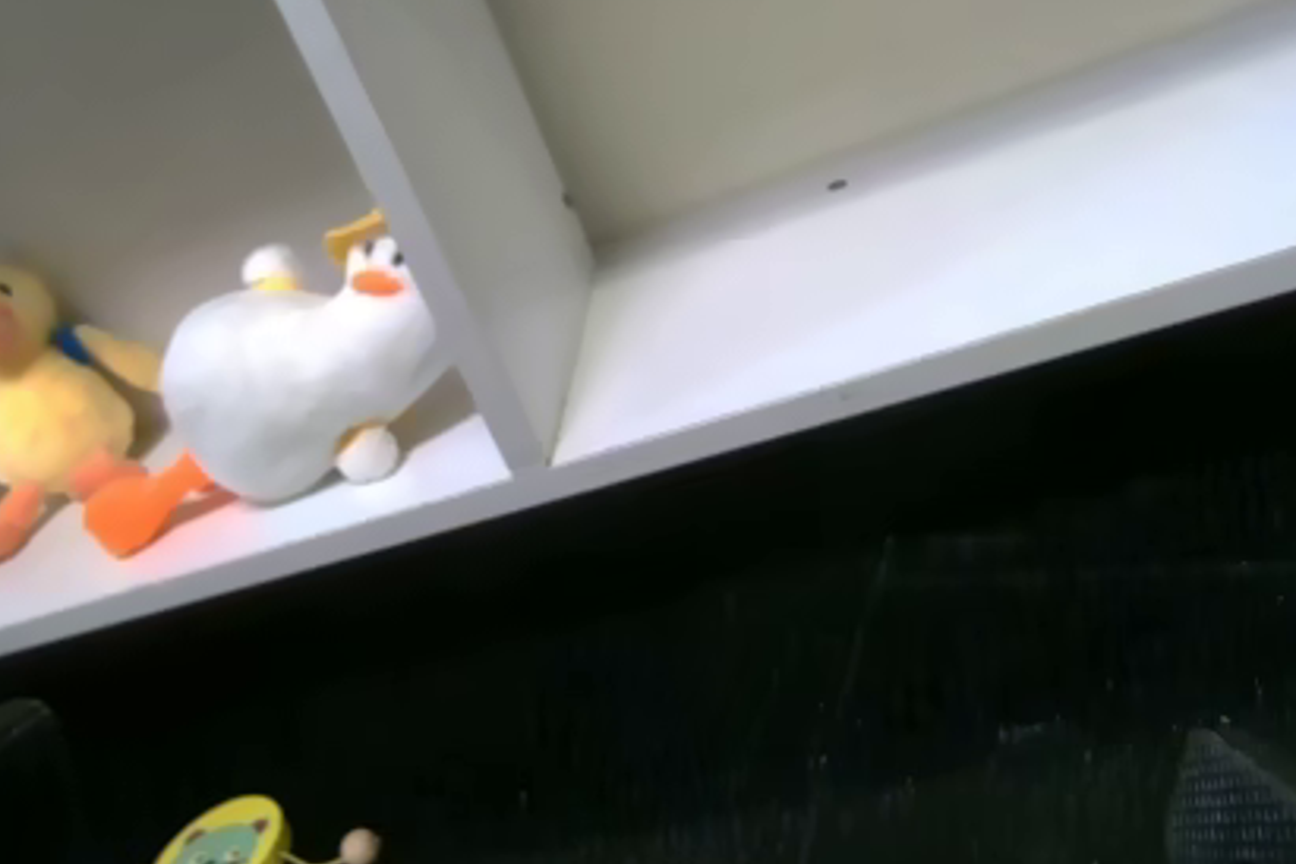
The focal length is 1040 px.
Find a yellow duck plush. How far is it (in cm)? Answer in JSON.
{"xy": [39, 408], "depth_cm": 44.8}
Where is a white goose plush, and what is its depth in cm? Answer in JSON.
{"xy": [297, 367], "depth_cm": 34.4}
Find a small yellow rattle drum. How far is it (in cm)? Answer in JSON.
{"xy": [222, 862], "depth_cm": 34.0}
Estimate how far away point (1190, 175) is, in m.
0.320
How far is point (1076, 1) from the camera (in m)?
0.416
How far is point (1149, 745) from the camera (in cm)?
26.2
